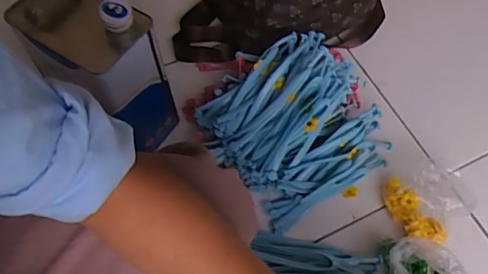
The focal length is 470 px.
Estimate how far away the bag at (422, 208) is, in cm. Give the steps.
Endpoints: (383, 202), (473, 202)
Real span ≈ 13.2 cm
Apparent span = 473 - 383 = 90 px
Depth = focal length · real span / apparent span = 470 · 13.2 / 90 = 68.9 cm
